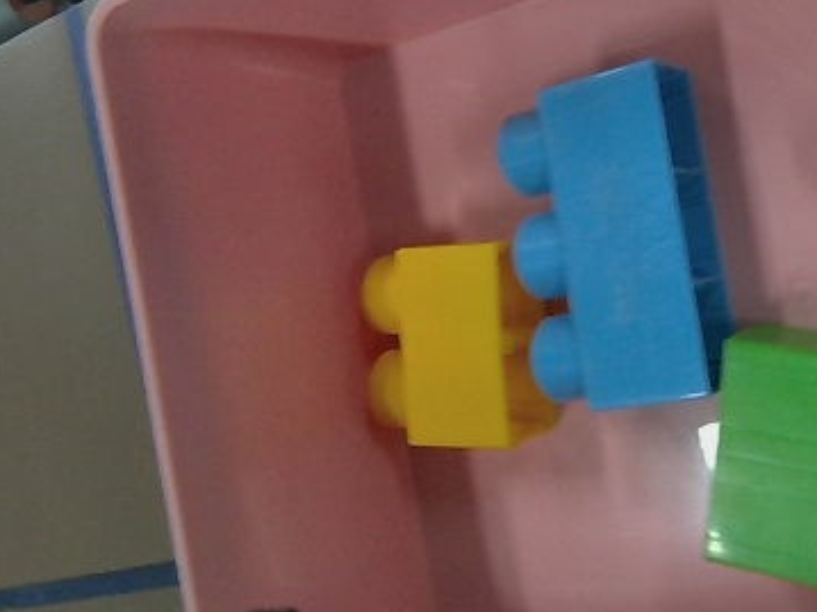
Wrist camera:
- Which side of the yellow block at column 456, row 383, left or right as the camera sees it, would you poke so that it slides closer to the blue block at column 629, row 249?
- Left
- To close the gap between the yellow block at column 456, row 383 and the blue block at column 629, row 249 by moving only the blue block at column 629, row 249, which way should the arm slide it in the image, left or right?
- Left
- When a scanner sweeps this picture from top to bottom, does it reach the blue block at column 629, row 249 later than the yellow block at column 456, row 383?
- No
